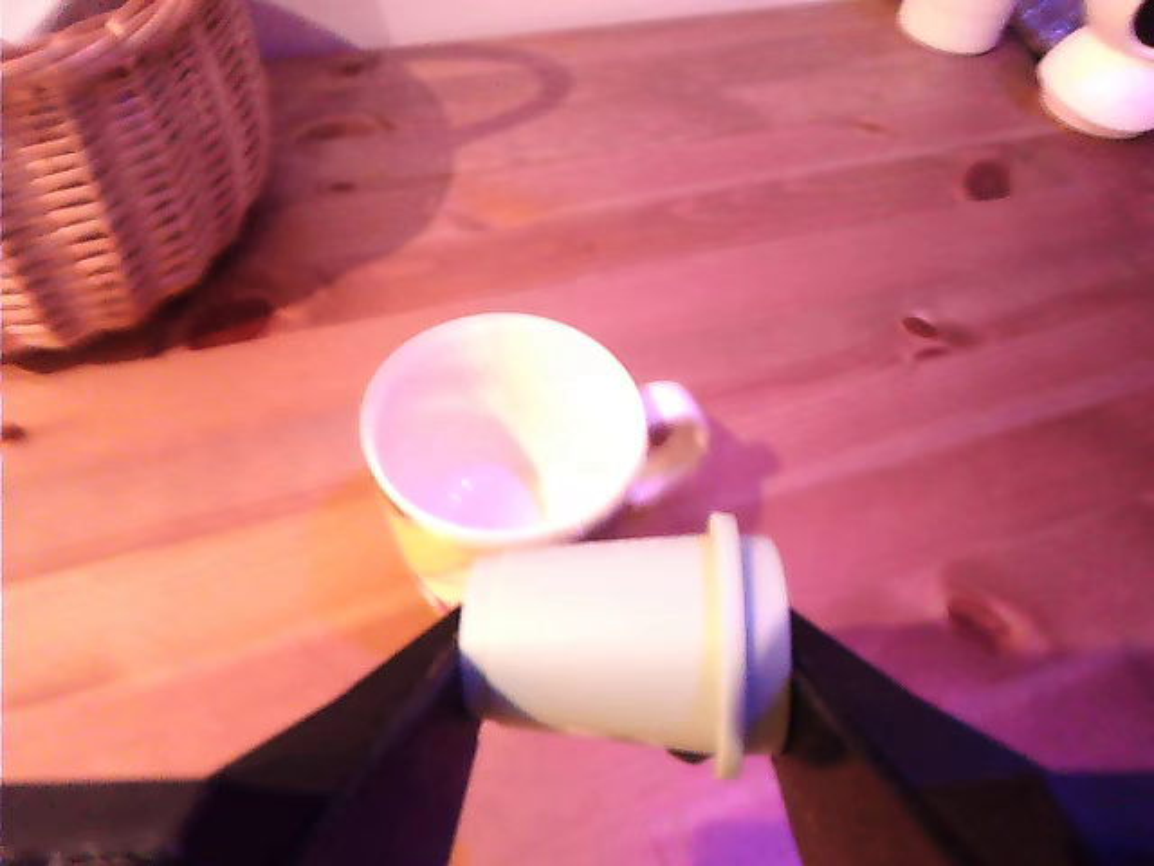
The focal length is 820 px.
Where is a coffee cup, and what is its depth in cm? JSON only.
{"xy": [505, 433], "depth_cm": 29.6}
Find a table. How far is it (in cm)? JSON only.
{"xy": [866, 251], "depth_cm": 42.2}
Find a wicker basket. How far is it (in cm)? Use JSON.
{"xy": [118, 163], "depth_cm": 28.7}
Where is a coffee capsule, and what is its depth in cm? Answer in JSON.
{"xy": [622, 641], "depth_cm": 10.7}
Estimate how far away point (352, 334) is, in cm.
36.5
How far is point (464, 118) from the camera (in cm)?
46.9
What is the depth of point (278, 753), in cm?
8.7
